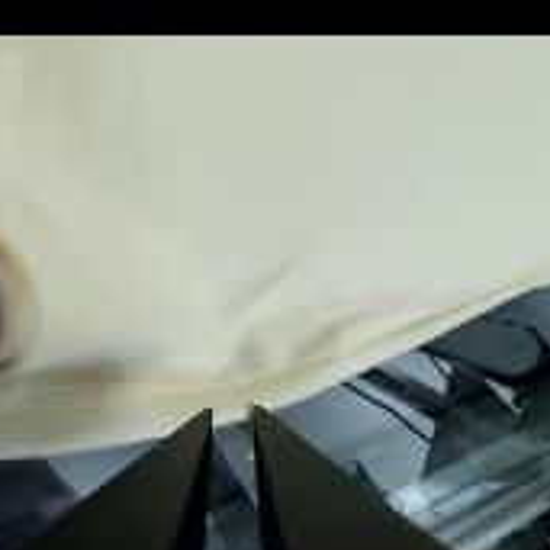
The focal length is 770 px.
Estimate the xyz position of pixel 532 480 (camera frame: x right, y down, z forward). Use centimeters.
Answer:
(19.0, 15.3, 57.6)

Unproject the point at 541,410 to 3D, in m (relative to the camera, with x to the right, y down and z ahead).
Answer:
(0.166, 0.084, 0.487)

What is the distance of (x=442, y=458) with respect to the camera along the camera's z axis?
42.4 centimetres

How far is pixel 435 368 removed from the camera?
0.362 metres

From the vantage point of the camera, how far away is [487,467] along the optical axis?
0.479 metres

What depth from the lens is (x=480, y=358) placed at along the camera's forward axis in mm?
394

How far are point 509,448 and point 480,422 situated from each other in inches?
2.30

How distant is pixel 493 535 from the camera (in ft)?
1.743

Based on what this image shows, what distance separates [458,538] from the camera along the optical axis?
1.684 feet

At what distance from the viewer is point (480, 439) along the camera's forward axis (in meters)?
0.445

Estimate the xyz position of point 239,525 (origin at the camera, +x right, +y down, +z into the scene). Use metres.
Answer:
(-0.015, 0.107, 0.323)

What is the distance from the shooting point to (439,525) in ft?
1.638

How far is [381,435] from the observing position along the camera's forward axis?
1.203 ft
